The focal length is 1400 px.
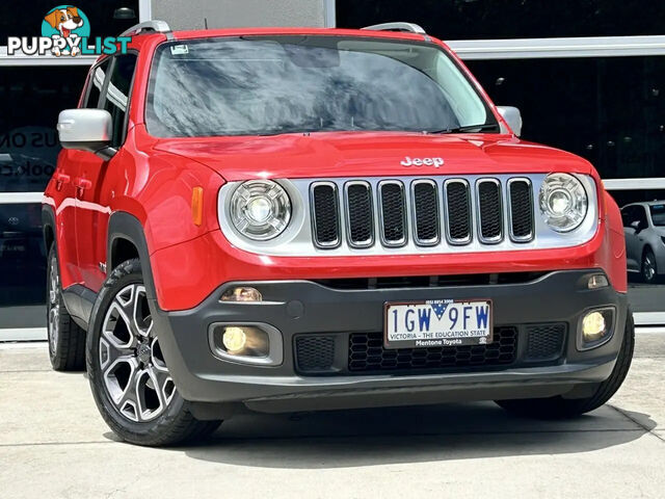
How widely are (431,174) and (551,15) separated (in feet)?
17.8

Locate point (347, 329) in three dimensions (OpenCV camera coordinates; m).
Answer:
(0.06, 0.29, 5.11)

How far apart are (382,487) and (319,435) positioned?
3.47 ft

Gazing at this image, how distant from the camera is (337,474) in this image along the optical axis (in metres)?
5.13

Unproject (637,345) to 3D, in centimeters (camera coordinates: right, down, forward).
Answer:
(200, 63, 916)

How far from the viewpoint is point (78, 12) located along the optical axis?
1012 cm

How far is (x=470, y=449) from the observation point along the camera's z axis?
5547 mm

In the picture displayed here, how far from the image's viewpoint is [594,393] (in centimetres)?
595

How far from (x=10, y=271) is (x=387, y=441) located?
200 inches

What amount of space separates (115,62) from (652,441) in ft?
11.0

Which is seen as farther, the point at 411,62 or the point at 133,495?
the point at 411,62

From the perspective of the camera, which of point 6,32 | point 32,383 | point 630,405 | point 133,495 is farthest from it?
point 6,32

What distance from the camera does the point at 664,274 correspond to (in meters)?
10.4

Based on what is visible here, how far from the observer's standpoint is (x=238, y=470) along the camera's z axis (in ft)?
17.2

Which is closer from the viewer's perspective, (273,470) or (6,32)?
(273,470)

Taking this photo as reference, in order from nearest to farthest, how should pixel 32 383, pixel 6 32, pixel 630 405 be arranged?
pixel 630 405 < pixel 32 383 < pixel 6 32

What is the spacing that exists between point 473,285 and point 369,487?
0.87 m

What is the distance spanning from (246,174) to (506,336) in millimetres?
1179

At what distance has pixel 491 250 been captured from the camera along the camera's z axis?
530cm

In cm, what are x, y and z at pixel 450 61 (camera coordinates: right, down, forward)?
(58, -92, 688)

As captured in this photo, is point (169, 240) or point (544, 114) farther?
point (544, 114)

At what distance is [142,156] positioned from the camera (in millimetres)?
5871

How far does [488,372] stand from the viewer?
5.32 meters
